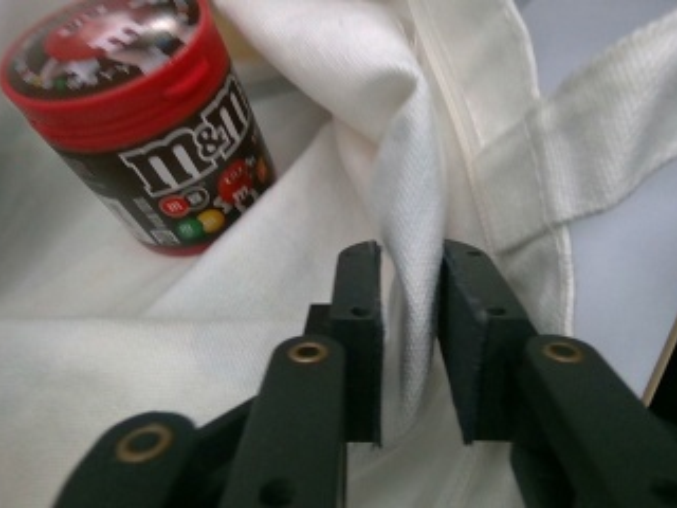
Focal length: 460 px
| estimated depth of the point at (314, 214) | 17.0 cm |
| how much farther the point at (51, 34) is than the point at (504, 210) | 5.0 cm |
| the point at (532, 291) depth | 9.3 cm |
| Distance (the point at (557, 60), the point at (242, 259)) | 17.2 cm |
| sensor-to-point at (11, 316) distance | 17.9 cm |
